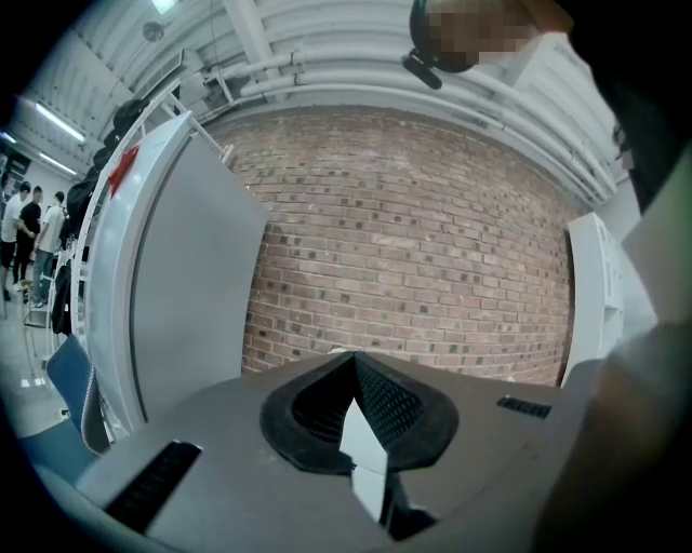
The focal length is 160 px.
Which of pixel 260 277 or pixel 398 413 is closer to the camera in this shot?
pixel 398 413

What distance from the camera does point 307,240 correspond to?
74.1cm

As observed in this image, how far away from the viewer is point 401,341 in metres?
0.658

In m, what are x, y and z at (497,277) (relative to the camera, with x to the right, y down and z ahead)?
(0.775, 0.020, 0.669)

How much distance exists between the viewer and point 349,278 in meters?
0.707

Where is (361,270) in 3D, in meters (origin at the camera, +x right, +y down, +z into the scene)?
(0.058, -0.012, 0.709)

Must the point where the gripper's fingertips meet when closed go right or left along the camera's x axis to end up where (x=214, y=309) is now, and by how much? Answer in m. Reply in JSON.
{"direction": "left", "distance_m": 0.457}

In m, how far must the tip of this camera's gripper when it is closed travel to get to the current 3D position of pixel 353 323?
0.593

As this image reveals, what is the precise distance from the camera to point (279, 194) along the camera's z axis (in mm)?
787

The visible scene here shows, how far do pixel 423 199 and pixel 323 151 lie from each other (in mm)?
627

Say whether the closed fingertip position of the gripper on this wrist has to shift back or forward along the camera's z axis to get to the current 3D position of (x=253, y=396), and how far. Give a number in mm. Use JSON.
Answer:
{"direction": "back", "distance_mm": 58}

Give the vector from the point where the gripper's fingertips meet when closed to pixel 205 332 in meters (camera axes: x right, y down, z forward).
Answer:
(-0.471, 0.139, 0.301)

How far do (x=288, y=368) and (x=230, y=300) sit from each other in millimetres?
610

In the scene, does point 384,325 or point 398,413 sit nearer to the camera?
point 398,413

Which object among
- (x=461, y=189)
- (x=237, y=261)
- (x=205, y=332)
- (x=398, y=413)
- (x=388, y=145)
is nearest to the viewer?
(x=398, y=413)

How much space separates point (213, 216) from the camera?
1.293 feet

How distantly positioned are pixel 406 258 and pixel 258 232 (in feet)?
2.183

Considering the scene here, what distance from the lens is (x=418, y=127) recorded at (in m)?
0.826

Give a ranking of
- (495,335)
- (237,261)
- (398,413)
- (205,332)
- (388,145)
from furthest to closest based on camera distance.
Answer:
(388,145) > (495,335) > (237,261) > (205,332) > (398,413)

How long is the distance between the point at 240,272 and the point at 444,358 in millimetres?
955

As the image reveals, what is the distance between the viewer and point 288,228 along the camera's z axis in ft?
2.479

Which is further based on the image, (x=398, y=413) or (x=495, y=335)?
(x=495, y=335)

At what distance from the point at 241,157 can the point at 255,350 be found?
122.5 cm

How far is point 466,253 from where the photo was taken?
69.6 centimetres

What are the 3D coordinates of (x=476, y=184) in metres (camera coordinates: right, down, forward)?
(0.760, -0.532, 0.747)

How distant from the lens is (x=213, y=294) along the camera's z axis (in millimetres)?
441

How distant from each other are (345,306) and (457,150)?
119.4 centimetres
